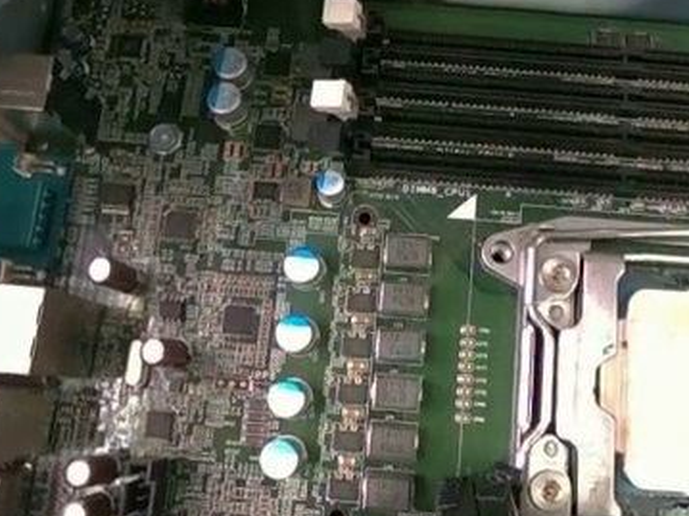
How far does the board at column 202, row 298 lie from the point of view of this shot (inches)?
7.1 inches

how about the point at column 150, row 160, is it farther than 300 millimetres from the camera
Nope

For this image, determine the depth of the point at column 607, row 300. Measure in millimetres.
165 millimetres

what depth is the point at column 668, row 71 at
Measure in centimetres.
17.8 centimetres

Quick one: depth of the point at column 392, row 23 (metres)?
0.189 metres

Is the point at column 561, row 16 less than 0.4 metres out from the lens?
Yep

